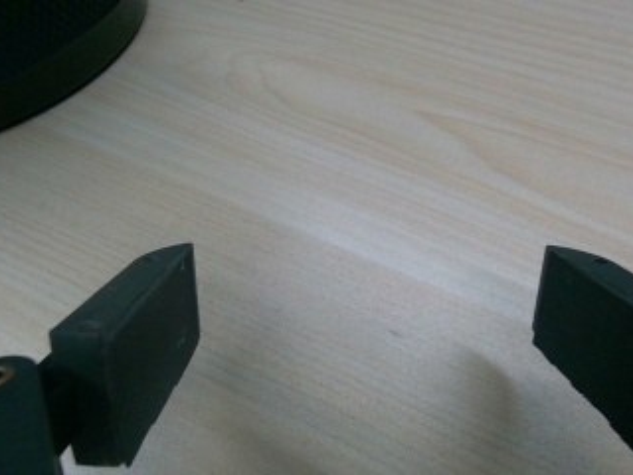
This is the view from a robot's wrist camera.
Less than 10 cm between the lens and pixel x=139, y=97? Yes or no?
no
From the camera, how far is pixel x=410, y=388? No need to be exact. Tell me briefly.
From the lens, pixel x=410, y=388 is about 11 cm away.
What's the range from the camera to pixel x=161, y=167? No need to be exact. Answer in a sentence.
From where the picture was taken, pixel x=161, y=167 is about 15 cm away.
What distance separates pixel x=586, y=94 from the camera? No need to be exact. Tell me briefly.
Pixel x=586, y=94 lies at roughly 17 cm from the camera.
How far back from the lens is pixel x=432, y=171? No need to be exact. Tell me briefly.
Pixel x=432, y=171 appears at a camera distance of 15 cm.
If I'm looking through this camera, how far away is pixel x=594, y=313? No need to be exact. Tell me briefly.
Pixel x=594, y=313 appears at a camera distance of 7 cm.
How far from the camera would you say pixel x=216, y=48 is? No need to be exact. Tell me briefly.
Judging by eye, pixel x=216, y=48 is 19 cm from the camera.
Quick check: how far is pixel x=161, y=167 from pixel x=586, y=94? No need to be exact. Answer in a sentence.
The segment joining pixel x=161, y=167 and pixel x=586, y=94 has a length of 17 cm.
